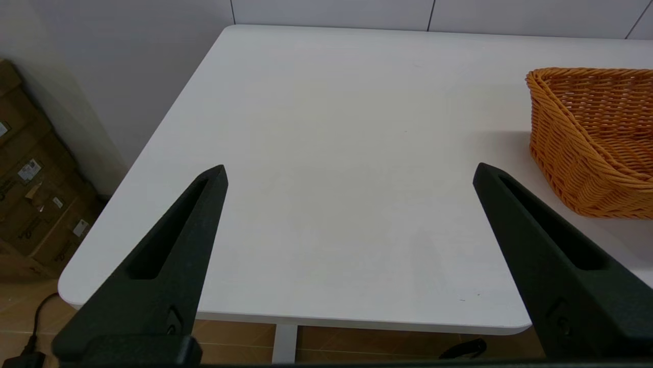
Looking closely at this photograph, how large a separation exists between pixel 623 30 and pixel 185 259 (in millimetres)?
962

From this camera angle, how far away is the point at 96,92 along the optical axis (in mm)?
836

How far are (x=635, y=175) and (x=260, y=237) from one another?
1.087ft

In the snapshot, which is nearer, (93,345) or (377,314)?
(93,345)

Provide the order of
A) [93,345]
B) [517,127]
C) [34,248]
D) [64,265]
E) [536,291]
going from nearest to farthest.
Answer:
1. [93,345]
2. [536,291]
3. [517,127]
4. [34,248]
5. [64,265]

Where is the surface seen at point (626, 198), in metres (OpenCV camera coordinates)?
(0.264, 0.009, 0.292)

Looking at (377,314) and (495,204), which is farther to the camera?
(377,314)

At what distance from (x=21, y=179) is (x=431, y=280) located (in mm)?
1146

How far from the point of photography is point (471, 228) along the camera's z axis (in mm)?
340

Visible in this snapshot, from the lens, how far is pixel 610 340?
0.063 m

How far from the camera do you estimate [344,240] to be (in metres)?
0.323

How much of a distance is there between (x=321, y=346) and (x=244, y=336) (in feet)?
0.731

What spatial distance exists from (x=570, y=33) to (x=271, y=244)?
2.558ft

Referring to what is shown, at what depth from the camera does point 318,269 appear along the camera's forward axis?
301 mm

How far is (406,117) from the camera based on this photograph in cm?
46.9

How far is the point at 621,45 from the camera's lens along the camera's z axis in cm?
68.6

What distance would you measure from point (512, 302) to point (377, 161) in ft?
0.670

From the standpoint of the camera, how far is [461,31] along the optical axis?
2.258ft

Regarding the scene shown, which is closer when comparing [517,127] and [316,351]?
[517,127]

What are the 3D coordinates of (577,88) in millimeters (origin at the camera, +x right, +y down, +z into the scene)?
(300, -122, 398)

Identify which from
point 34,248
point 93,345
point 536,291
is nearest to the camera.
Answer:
point 93,345

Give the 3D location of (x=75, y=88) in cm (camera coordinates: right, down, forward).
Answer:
(-68.2, -26.7, 86.6)

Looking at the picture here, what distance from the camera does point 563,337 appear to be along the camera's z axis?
7.6cm
